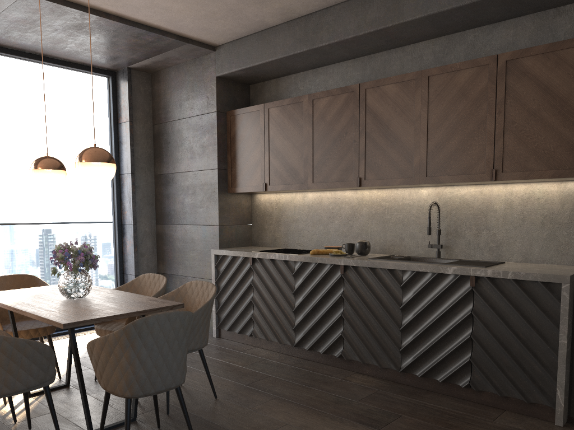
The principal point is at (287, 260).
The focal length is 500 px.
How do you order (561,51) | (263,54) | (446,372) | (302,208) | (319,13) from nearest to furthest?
(561,51)
(446,372)
(319,13)
(263,54)
(302,208)

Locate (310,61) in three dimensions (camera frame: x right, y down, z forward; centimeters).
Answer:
(22, -188, 467)

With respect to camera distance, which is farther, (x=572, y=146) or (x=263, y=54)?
(x=263, y=54)

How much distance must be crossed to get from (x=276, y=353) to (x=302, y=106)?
7.66 ft

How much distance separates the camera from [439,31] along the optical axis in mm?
3906

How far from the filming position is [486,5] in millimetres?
3417

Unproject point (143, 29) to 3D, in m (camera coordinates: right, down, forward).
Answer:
(-1.31, -2.10, 4.52)

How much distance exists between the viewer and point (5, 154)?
5054 mm

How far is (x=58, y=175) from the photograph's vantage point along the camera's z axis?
348 cm

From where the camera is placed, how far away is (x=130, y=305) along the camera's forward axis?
3.08 m

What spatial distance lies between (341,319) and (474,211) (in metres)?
1.39

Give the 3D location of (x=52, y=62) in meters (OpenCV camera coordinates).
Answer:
(-2.51, -2.12, 5.30)

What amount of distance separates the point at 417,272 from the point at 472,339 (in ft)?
2.01

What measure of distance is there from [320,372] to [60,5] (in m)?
3.66

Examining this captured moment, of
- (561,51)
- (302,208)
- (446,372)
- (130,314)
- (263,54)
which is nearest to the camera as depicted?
(130,314)

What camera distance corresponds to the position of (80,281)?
3.29 meters

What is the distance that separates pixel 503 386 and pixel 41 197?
4.82 meters

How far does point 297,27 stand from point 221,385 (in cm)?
314

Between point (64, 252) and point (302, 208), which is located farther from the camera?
point (302, 208)

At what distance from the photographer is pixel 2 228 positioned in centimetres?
508

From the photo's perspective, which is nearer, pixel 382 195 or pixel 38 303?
pixel 38 303

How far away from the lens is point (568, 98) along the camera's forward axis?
314 cm

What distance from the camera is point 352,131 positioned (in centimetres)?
425
